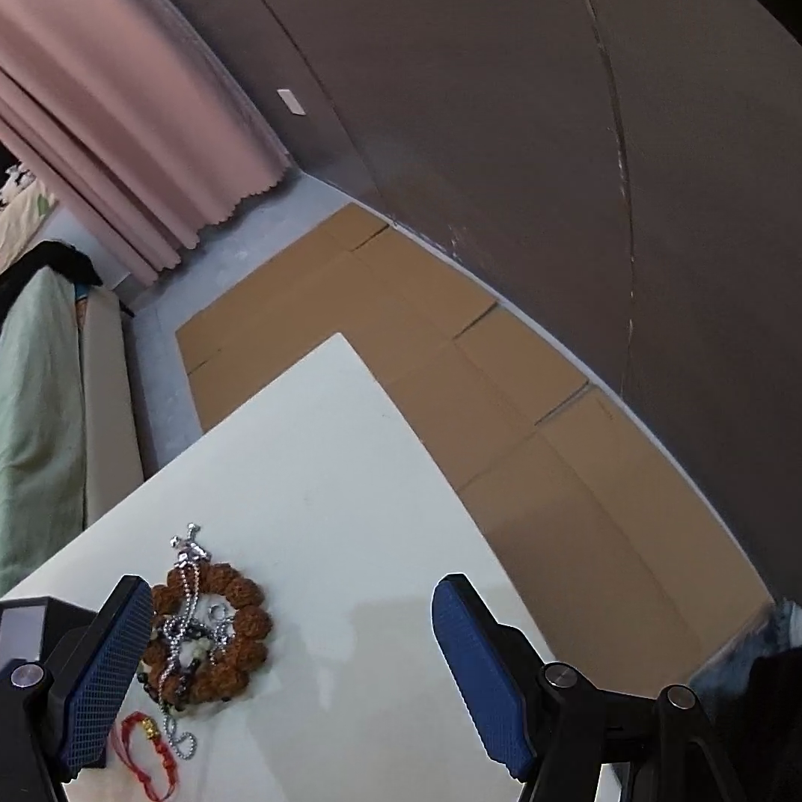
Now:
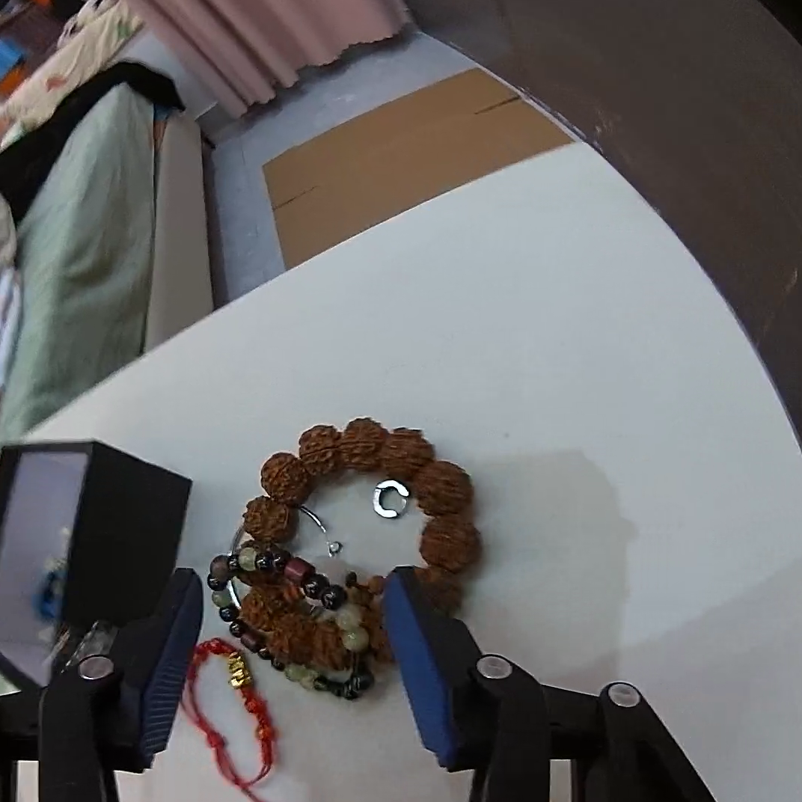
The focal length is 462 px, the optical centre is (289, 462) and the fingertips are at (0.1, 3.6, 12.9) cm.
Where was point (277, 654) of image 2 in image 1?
[176, 715]
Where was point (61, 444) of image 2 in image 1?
[26, 600]
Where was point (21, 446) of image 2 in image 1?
[0, 604]
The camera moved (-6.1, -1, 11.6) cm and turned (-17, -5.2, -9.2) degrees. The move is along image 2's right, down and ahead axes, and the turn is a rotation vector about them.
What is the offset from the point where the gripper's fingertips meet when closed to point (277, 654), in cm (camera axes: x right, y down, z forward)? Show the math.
Same point in image 1: (176, 715)
Lens distortion: too large to triangulate
Estimated depth ≈ 14.4 cm
Right of the camera ≈ -0.4 cm
Down from the camera ≈ 6.4 cm
From the fingertips = (right, down, depth) - fingertips = (-0.4, 6.4, 14.4) - (0.1, 3.6, 12.9) = (-0.5, 2.8, 1.5) cm
Between the fingers? no
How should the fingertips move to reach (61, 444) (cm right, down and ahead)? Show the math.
Same point in image 1: (26, 600)
Lens distortion: too large to triangulate
Estimated depth ≈ 19.1 cm
Right of the camera ≈ -10.3 cm
Down from the camera ≈ -0.8 cm
From the fingertips = (right, down, depth) - fingertips = (-10.3, -0.8, 19.1) - (0.1, 3.6, 12.9) = (-10.4, -4.4, 6.2) cm
Between the fingers? no
